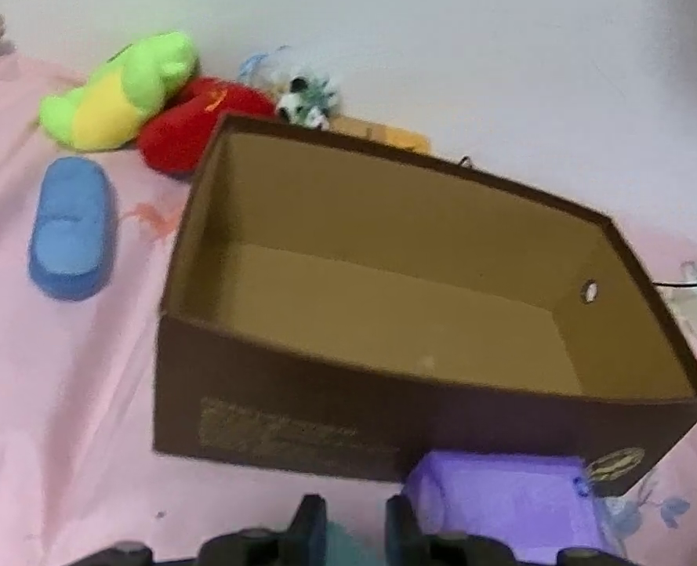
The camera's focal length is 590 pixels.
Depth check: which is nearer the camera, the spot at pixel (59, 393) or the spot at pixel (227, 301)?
spot at pixel (59, 393)

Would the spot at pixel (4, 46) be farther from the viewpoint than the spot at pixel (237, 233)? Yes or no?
Yes

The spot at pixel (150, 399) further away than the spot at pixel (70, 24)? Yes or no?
No

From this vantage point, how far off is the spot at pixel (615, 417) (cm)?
28.5

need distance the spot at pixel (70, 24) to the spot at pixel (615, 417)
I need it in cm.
70.3

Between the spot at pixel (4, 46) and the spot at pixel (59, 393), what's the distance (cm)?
54.1

